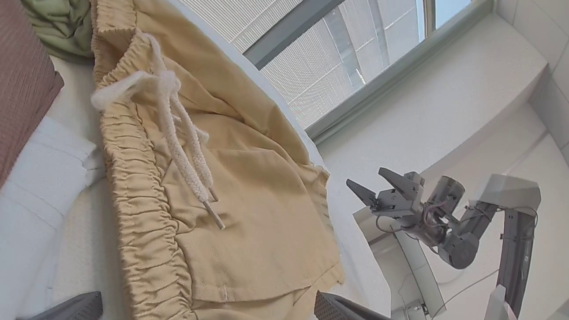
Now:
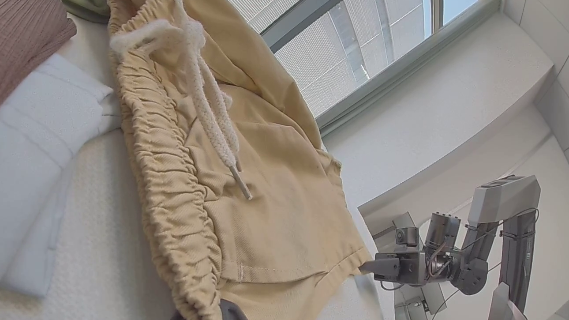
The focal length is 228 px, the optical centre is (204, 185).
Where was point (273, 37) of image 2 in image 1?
[270, 44]
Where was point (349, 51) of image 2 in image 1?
[344, 56]
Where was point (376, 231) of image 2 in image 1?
[371, 237]
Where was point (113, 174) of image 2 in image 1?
[98, 222]
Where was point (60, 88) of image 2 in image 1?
[49, 157]
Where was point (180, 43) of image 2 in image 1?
[153, 99]
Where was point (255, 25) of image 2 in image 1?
[250, 34]
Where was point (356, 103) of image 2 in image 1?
[352, 108]
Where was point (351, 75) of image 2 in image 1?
[347, 79]
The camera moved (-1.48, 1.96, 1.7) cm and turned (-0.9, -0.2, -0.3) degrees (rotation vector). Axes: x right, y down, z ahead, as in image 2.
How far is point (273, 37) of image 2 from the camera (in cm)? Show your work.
Match in image 1: (270, 44)
Lens distortion: too large to triangulate
Estimated depth: about 121.9 cm
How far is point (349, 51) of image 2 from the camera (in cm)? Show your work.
Match in image 1: (344, 56)
Lens distortion: too large to triangulate
Estimated depth: about 140.7 cm
